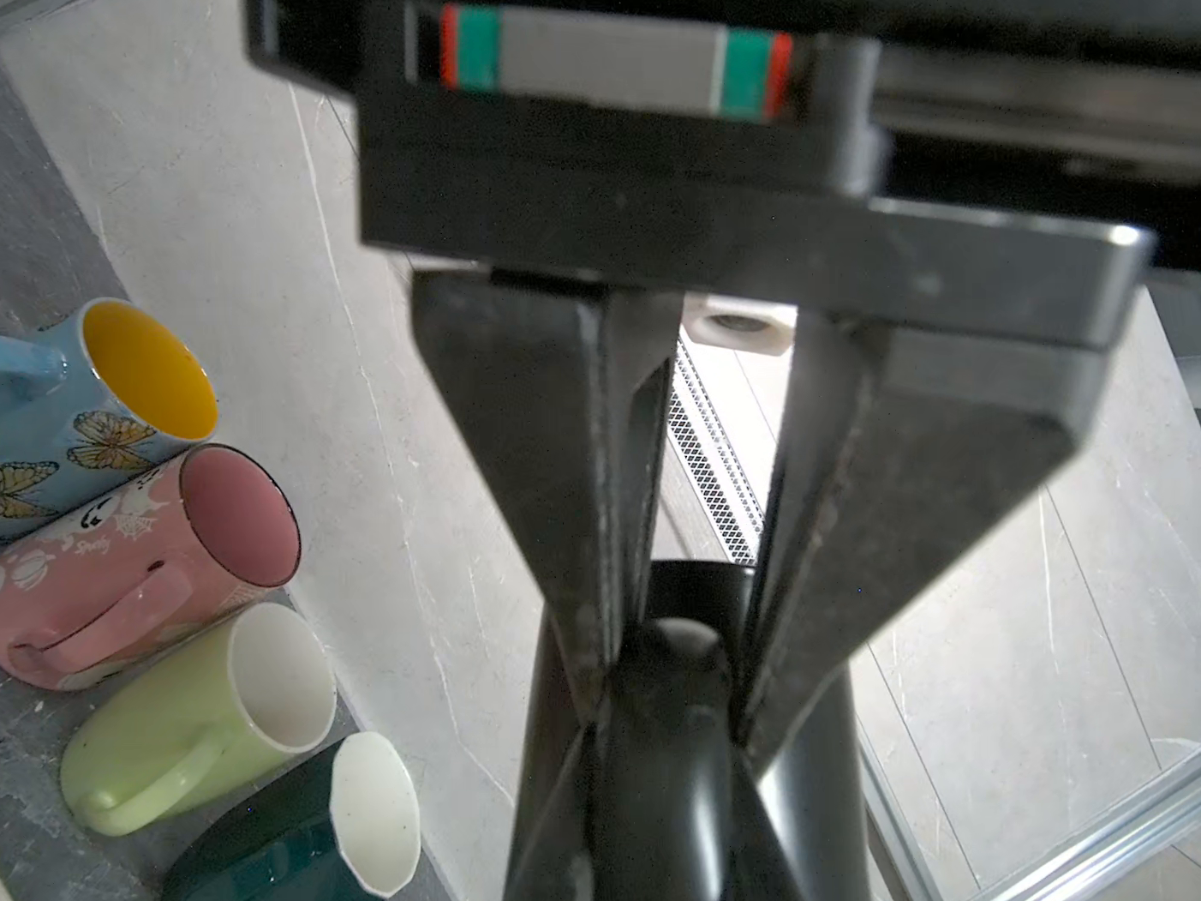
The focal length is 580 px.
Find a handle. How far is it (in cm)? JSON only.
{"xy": [112, 819], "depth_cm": 26.4}
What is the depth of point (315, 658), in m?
0.36
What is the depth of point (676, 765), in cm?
7.2
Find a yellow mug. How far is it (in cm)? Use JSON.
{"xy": [232, 704], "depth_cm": 28.4}
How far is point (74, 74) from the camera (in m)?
0.52
